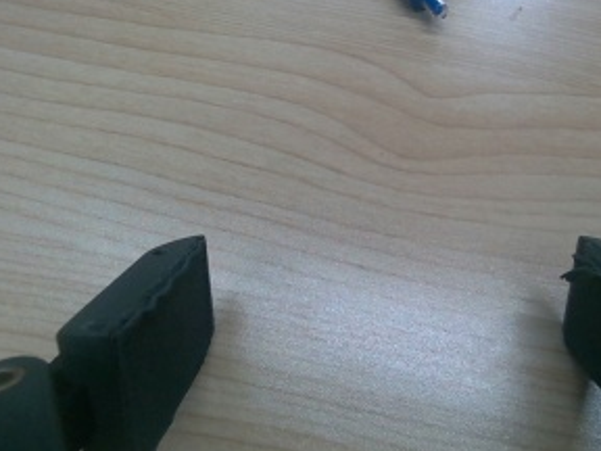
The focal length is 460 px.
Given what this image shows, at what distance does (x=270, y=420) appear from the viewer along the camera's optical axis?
0.310 feet

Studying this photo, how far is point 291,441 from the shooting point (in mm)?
92

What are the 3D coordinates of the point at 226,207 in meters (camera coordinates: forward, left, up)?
(0.121, 0.019, 0.005)

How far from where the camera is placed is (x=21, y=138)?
0.140 metres

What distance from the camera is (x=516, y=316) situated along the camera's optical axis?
0.099 metres

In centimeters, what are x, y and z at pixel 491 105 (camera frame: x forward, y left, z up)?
(13.1, -5.7, 3.6)

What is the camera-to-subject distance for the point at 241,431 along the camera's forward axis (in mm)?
94

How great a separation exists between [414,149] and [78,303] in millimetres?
94

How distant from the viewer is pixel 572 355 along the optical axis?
0.308 feet

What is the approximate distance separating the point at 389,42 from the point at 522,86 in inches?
1.77

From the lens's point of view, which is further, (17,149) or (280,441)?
(17,149)

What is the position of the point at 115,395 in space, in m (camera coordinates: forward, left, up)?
(0.063, 0.025, -0.023)

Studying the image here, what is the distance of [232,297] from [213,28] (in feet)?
0.322

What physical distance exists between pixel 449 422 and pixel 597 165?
0.082 metres

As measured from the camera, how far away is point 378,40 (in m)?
0.149

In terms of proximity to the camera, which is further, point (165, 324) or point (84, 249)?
point (84, 249)

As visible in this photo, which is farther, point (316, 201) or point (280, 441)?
point (316, 201)

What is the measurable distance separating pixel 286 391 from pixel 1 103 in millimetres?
124

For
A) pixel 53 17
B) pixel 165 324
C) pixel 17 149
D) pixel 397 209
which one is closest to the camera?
pixel 165 324

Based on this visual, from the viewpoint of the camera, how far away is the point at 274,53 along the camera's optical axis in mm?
149

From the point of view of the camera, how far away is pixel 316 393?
3.78 inches

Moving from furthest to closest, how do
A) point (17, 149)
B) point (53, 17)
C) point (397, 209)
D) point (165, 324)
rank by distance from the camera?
point (53, 17) → point (17, 149) → point (397, 209) → point (165, 324)

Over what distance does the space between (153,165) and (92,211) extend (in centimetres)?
2.0
